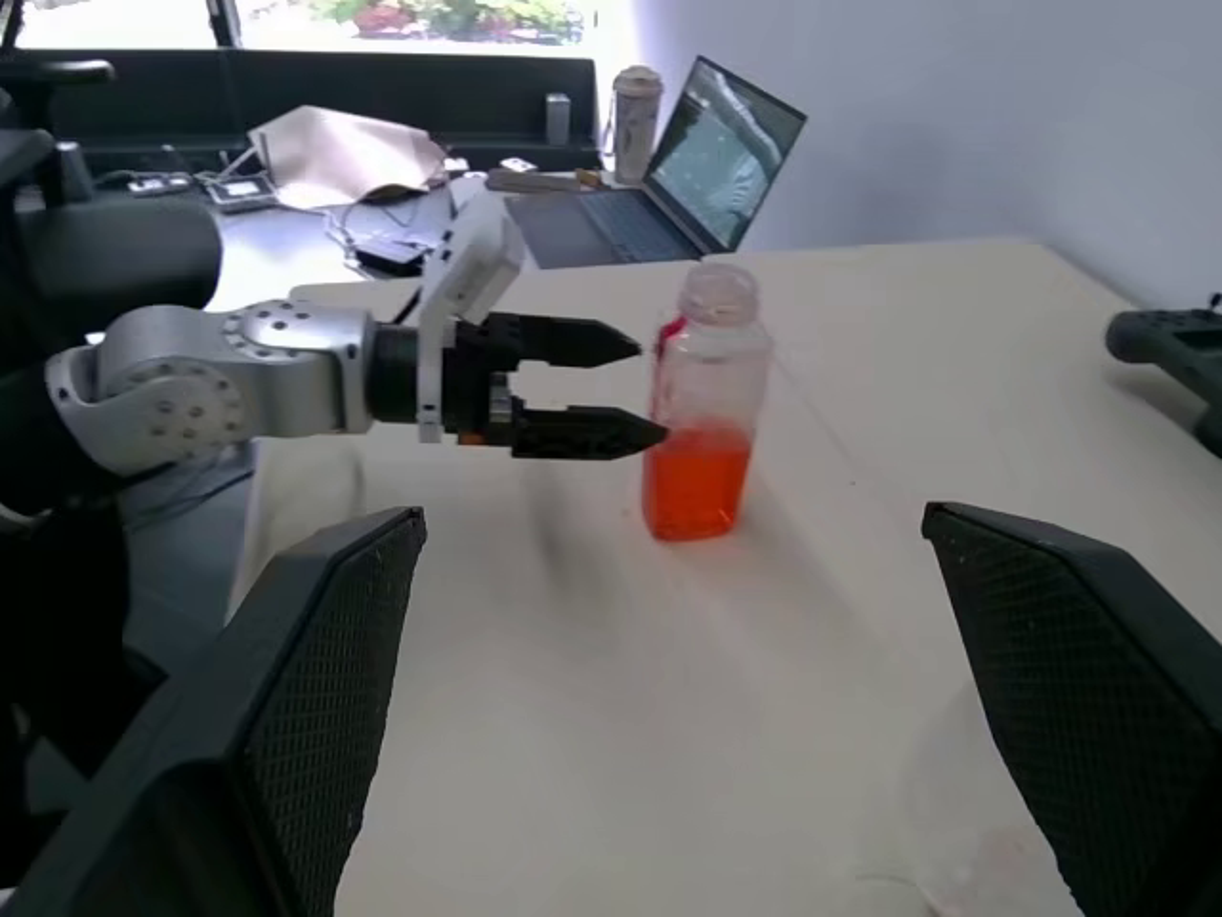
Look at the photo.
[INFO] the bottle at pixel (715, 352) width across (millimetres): 57
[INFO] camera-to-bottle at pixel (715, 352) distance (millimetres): 362
